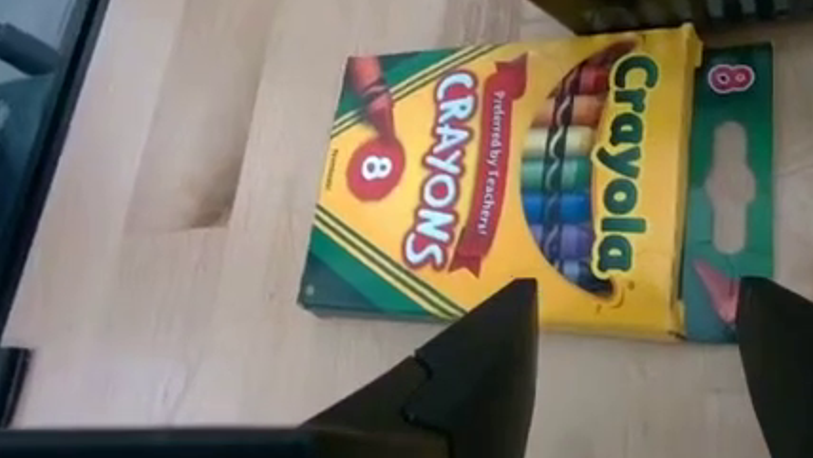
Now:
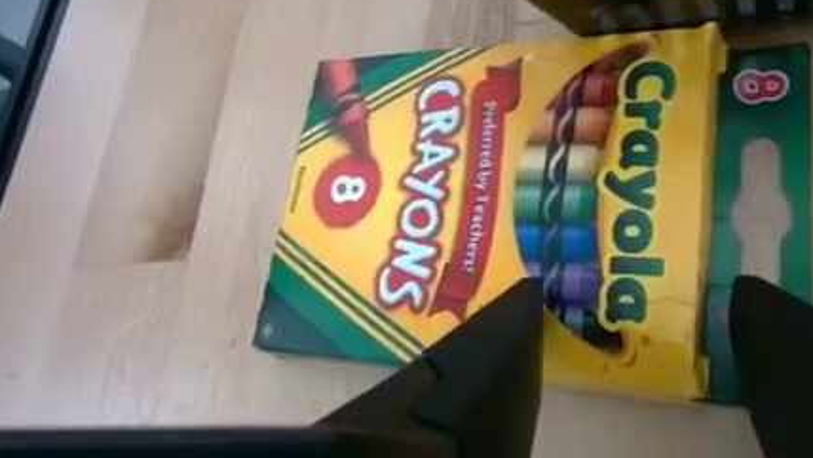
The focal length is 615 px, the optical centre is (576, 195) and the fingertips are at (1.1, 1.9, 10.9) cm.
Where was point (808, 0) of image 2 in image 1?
[767, 5]
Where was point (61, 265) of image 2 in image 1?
[111, 233]
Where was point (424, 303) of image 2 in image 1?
[444, 262]
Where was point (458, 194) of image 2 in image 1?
[473, 170]
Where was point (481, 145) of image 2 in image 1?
[492, 128]
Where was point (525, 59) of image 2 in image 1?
[529, 55]
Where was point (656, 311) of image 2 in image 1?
[640, 262]
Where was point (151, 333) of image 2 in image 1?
[196, 290]
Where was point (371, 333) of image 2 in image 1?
[400, 289]
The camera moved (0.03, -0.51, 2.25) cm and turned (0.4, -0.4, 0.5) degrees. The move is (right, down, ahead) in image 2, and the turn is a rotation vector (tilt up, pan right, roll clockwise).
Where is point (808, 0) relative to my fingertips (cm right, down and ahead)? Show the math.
Match in image 1: (767, 5)
Lens distortion: small
Corrected for the turn = (767, 5) rotated by (-0.4, 0.4, -0.5) degrees = (770, 8)
Shift in x = 770 − 808 = -38 px
Pixels from centre = 770 − 576 = 194 px
Depth = (focal length × move right − pixels from centre × move ahead) ÷ shift = (615 × 0.03 − 194 × 2.25) ÷ (-38) = (18.45 − 436.5) ÷ (-38) = -418.05 ÷ (-38) = 11.0 cm
Right of the camera = (x − centre x) × depth ÷ focal length = (808 − 576) × 11.0 ÷ 615 = 4.1 cm
Down from the camera = (y − centre y) × depth ÷ focal length = (0 − 195) × 11.0 ÷ 615 = -3.5 cm
From the fingertips = (right, down, depth) − fingertips = (4.1, -3.5, 11.0) − (1.1, 1.9, 10.9) = (3.0, -5.4, 0.1) cm
Between the fingers? no
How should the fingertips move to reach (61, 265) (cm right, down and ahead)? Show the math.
Match in image 1: (111, 233)
Lens distortion: small
Corrected for the turn = (111, 233) rotated by (-0.4, 0.4, -0.5) degrees = (118, 241)
Shift in x = 118 − 61 = 57 px
Pixels from centre = 118 − 576 = -458 px
Depth = (focal length × move right − pixels from centre × move ahead) ÷ shift = (615 × 0.03 − (-458) × 2.25) ÷ 57 = (18.45 − (-1030.5)) ÷ 57 = 1048.95 ÷ 57 = 18.4 cm
Right of the camera ≈ -15.6 cm
Down from the camera ≈ 2.1 cm
From the fingertips = (right, down, depth) − fingertips = (-15.6, 2.1, 18.4) − (1.1, 1.9, 10.9) = (-16.7, 0.2, 7.5) cm
Between the fingers? no
